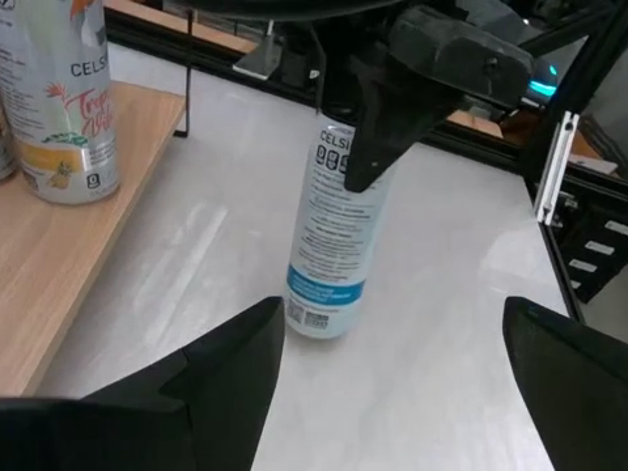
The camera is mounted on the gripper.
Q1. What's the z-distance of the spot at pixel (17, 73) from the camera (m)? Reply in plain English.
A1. It's roughly 0.243 m from the lens.

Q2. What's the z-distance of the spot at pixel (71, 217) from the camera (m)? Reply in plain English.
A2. It's roughly 0.293 m from the lens.

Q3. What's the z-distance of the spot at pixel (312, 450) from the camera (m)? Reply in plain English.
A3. It's roughly 0.255 m from the lens.

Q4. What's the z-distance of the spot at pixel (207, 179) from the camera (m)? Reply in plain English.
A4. It's roughly 0.426 m from the lens.

